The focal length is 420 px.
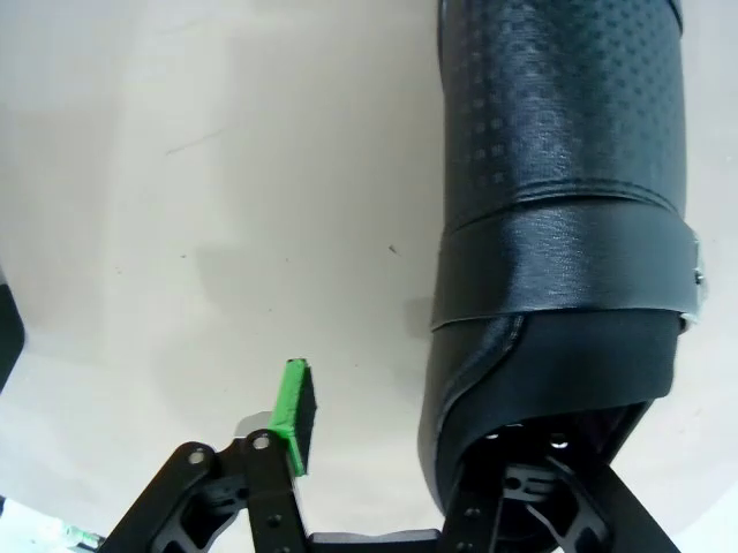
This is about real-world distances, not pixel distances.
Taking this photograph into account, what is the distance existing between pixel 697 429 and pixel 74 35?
1.486 ft

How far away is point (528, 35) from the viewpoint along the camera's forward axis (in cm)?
8.2

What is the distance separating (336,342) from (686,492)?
0.417 m

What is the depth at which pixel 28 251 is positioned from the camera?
16.3 centimetres

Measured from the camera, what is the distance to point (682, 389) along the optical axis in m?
0.218

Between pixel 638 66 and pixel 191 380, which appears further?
pixel 191 380

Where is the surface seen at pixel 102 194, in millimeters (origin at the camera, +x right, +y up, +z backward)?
(-114, 40, -150)

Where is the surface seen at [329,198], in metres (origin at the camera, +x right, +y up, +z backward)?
(-0.015, 0.033, -0.154)

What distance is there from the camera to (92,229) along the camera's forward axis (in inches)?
6.23

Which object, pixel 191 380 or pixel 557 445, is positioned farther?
pixel 191 380

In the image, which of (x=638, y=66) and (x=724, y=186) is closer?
(x=638, y=66)

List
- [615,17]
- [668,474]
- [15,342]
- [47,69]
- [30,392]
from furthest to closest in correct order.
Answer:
[668,474]
[30,392]
[15,342]
[47,69]
[615,17]

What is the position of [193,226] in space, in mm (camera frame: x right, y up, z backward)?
(-72, 25, -159)

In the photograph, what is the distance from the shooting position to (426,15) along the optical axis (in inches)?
4.64

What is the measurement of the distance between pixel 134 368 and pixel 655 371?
232 millimetres

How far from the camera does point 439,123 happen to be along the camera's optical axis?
0.139 metres

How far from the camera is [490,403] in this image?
0.292ft

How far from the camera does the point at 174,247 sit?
0.164m

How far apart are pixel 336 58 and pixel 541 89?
0.074 metres

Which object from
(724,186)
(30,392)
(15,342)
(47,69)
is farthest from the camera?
(30,392)

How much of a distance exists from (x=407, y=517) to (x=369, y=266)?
8.58 inches

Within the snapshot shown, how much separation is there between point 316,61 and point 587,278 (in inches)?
4.28

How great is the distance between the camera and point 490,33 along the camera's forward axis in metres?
0.087
